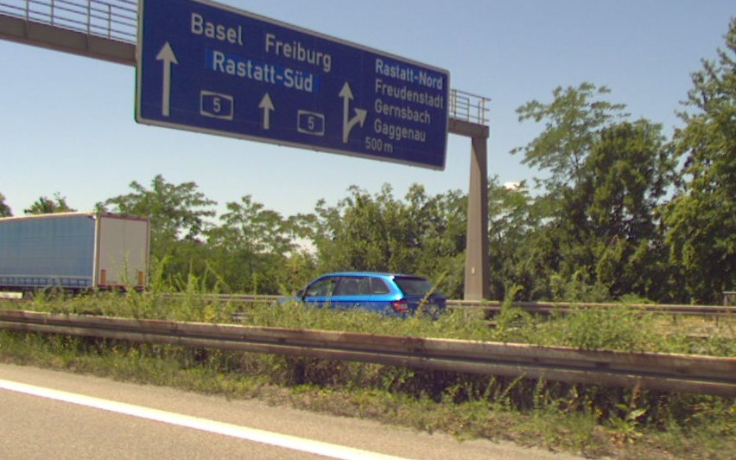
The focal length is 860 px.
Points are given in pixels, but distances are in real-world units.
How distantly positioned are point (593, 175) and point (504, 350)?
1029 inches

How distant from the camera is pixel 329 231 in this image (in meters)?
41.6

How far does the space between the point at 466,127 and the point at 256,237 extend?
19689 mm

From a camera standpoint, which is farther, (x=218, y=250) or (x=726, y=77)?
(x=218, y=250)

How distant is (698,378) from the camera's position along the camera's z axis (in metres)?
6.66

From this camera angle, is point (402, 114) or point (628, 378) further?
point (402, 114)

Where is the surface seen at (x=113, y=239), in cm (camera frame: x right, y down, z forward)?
(-1016, 35, 3483)

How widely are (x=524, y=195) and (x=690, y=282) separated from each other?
8.26 meters

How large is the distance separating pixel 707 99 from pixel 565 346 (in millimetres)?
25085

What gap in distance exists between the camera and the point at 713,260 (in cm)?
2939

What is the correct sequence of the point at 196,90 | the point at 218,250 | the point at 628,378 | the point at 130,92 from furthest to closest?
the point at 218,250 > the point at 196,90 > the point at 130,92 > the point at 628,378

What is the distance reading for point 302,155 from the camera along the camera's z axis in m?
26.0

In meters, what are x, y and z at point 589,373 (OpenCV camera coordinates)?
(1.88, 1.19, 7.23)

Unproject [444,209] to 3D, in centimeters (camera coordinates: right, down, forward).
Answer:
(316, -80, 3516)

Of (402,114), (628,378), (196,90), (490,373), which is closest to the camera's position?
(628,378)

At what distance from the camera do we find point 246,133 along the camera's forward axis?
24449mm

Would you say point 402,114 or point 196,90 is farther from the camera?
point 402,114

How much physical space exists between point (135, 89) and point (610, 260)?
1771cm

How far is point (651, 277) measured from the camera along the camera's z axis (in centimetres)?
3093

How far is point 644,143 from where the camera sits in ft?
107

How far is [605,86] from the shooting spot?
35436mm

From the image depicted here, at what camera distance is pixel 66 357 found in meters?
12.5

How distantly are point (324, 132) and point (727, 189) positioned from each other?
13727 millimetres
